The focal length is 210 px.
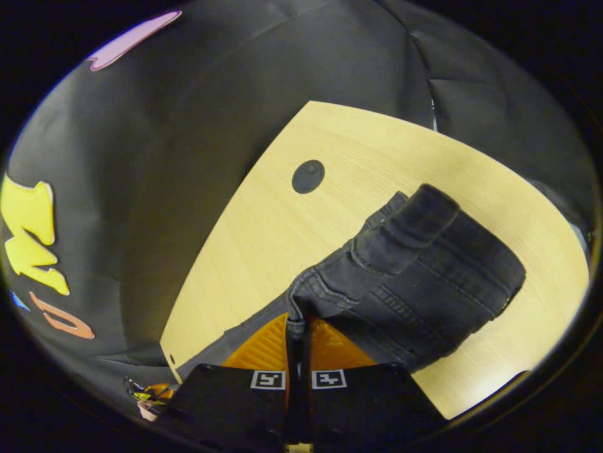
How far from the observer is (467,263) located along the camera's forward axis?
12.2 cm

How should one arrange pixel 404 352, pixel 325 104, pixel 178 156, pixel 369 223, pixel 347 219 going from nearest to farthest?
pixel 404 352, pixel 369 223, pixel 347 219, pixel 178 156, pixel 325 104

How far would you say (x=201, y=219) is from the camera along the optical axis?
384mm

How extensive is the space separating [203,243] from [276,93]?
1.293 ft

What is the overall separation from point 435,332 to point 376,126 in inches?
10.84

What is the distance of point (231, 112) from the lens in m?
0.269

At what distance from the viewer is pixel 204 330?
35.9cm

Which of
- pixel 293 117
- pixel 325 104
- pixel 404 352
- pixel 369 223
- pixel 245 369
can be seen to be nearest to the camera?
pixel 245 369

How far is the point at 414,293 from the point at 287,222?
19.5 cm

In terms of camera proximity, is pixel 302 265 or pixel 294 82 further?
pixel 294 82

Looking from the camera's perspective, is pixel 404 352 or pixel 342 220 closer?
pixel 404 352

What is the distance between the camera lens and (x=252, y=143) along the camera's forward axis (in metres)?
0.338

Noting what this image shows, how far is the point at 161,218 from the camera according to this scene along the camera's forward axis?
0.311 m

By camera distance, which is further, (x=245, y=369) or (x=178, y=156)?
(x=178, y=156)

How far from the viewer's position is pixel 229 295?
326 mm

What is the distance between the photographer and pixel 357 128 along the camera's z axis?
24.8cm

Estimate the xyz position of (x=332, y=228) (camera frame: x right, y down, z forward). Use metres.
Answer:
(0.037, 0.003, 0.234)

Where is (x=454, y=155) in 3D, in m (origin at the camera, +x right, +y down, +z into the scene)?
(0.165, -0.087, 0.156)

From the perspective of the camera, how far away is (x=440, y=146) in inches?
6.61

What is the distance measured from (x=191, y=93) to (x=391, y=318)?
1.303ft

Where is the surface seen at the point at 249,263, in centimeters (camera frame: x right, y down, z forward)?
(-8.4, 6.8, 31.2)

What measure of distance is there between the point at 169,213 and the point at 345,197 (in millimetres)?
312

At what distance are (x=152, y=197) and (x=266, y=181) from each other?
0.207m
